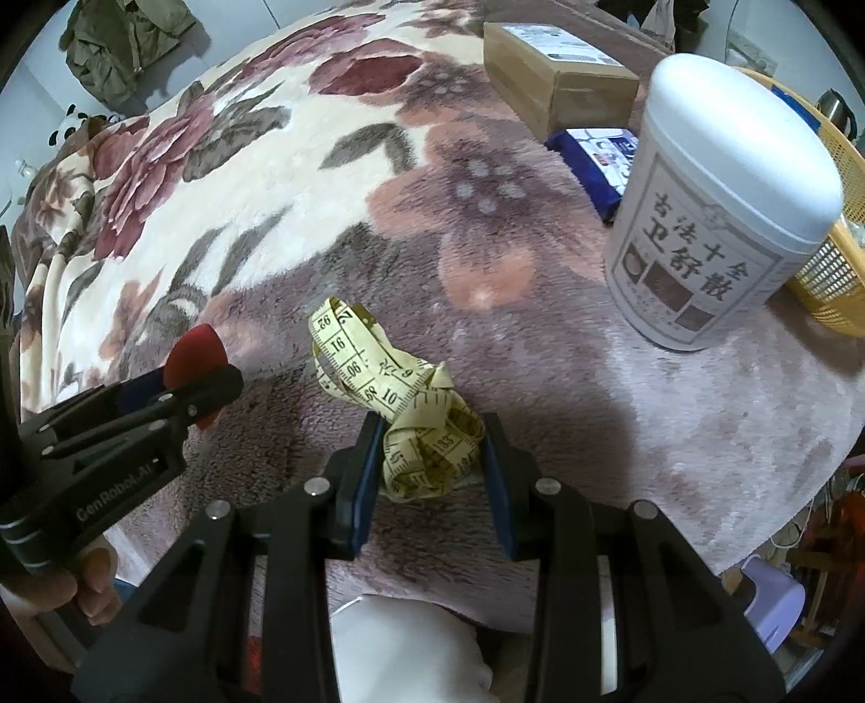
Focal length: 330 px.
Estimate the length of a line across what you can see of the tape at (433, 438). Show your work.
Real span: about 7.3 cm
Edges: (340, 300), (451, 489)
Apparent span = sqrt((451 - 340)^2 + (489 - 300)^2) = 219 px
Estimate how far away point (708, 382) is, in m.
0.144
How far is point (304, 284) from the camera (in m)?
0.239
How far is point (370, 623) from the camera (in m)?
0.136
